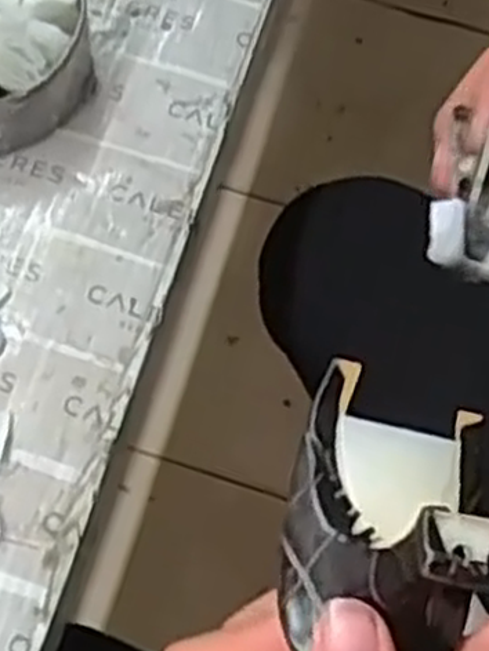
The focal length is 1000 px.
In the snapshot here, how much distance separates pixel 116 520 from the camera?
130.4cm

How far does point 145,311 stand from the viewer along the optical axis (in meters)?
0.497

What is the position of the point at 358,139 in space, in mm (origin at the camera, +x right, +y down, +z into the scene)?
(177, -289, 1540)

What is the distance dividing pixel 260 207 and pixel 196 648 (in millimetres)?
1239

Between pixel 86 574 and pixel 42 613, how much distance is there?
33.29 inches

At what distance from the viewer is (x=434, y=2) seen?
1595mm

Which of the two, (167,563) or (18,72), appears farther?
(167,563)

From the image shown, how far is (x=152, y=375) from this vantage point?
1378mm

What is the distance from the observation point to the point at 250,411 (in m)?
1.374

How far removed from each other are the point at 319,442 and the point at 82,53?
1.111 ft

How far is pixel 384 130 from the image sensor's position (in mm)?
1545

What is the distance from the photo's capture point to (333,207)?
2.368ft

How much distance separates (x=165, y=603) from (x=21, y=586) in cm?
83.2

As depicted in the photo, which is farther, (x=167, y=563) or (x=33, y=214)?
(x=167, y=563)

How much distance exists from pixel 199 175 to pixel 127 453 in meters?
0.869

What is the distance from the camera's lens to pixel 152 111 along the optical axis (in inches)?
20.97

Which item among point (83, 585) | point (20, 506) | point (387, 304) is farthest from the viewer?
point (83, 585)

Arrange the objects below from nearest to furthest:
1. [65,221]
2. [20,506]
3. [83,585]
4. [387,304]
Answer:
[20,506]
[65,221]
[387,304]
[83,585]

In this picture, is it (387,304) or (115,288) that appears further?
(387,304)

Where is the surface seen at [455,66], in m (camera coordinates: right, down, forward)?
(0.336, -0.414, 1.577)

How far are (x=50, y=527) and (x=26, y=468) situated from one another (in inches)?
1.14

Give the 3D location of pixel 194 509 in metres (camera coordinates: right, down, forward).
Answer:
(-0.065, 0.235, 1.313)

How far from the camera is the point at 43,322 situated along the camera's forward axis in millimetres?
489
